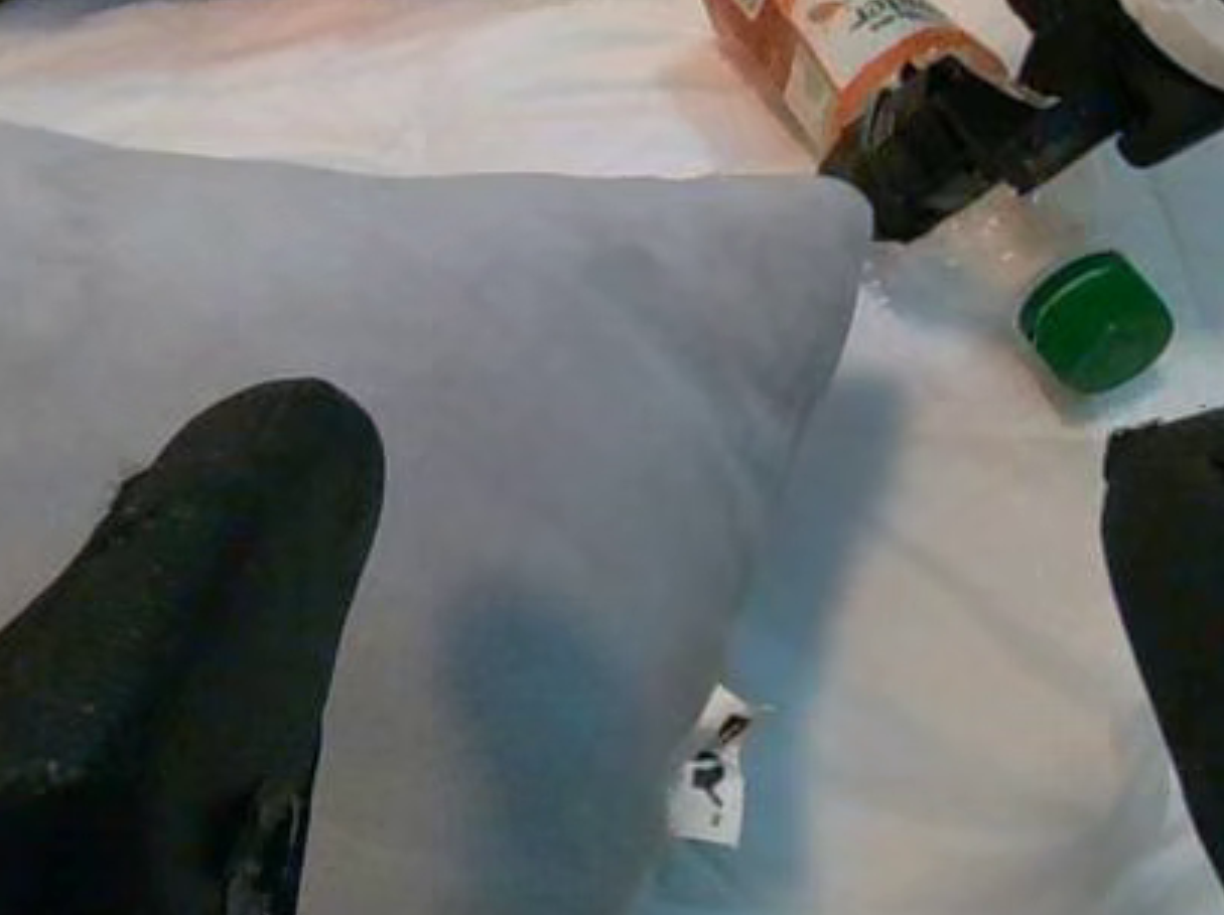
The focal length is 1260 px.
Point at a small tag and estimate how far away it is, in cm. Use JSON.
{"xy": [708, 783], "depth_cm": 20.1}
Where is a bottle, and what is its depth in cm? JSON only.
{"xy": [817, 10], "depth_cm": 36.0}
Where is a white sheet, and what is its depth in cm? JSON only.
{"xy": [971, 889], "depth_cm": 26.1}
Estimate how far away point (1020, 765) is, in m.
0.27
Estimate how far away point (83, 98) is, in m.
0.45
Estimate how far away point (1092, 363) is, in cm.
29.1
